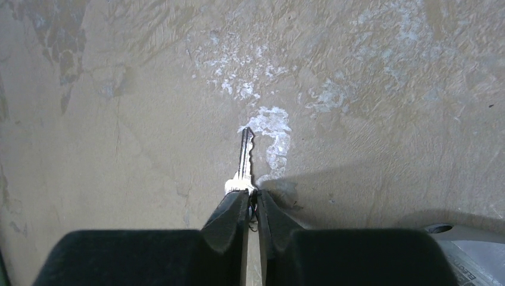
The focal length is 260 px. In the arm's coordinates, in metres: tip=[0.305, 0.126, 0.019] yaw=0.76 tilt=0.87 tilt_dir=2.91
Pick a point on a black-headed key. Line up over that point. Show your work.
Black-headed key: pixel (244, 156)
Going straight down, the gripper lands at: (260, 189)
Gap right in the image: about -0.010 m
Gap up in the image: about 0.020 m
Image right, in the arm's axes = (cos(yaw), sin(yaw)) = (cos(0.76), sin(0.76)) = (0.725, 0.689)
Image up, in the arm's axes = (-sin(yaw), cos(yaw)) = (-0.689, 0.725)
Move = gap right * image right + gap up * image up = -0.010 * (0.725, 0.689) + 0.020 * (-0.689, 0.725) = (-0.021, 0.008) m
New position = tip + move = (0.305, 0.126) + (-0.021, 0.008) = (0.284, 0.134) m
Distance to move = sqrt((-0.021)^2 + 0.008^2) = 0.022 m
Lined up before moving (within 0.02 m)? 0.022 >= 0.02, so no
